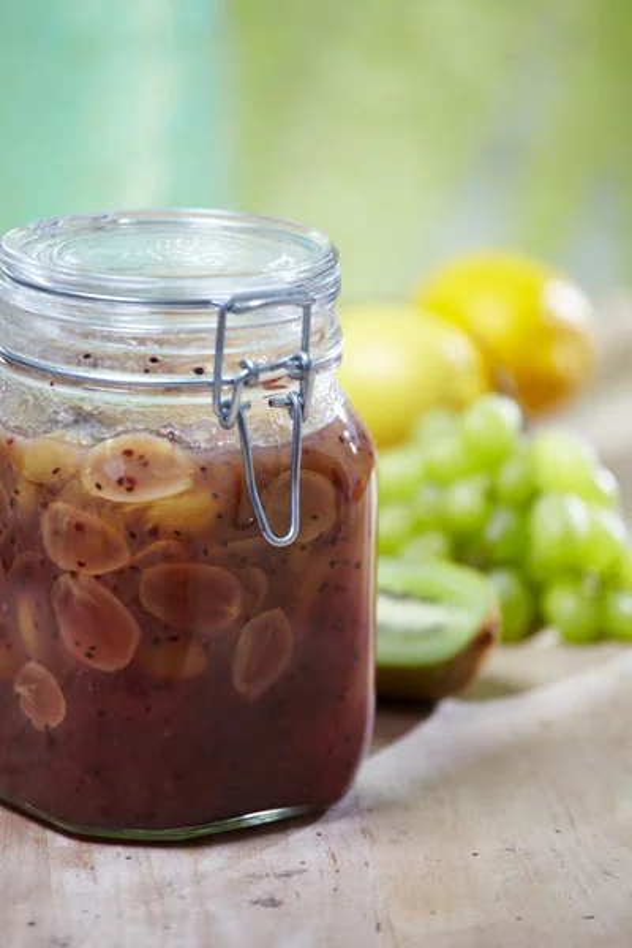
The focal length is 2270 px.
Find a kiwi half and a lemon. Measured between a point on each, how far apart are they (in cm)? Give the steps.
Kiwi half: pixel (432, 628), depth ≈ 72.5 cm
Lemon: pixel (519, 323), depth ≈ 97.5 cm
Gap across the image ≈ 12.5 cm
Depth gap = 97.5 − 72.5 = 25.0 cm
Total distance = √(gap across the image² + depth gap²) = √(12.5² + 25.0²) = 28.0 cm
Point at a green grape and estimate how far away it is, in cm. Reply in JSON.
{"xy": [514, 604], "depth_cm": 78.2}
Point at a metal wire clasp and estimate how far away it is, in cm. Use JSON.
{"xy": [289, 402], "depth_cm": 61.0}
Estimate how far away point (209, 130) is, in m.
1.10
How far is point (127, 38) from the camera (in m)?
1.02
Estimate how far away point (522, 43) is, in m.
1.20
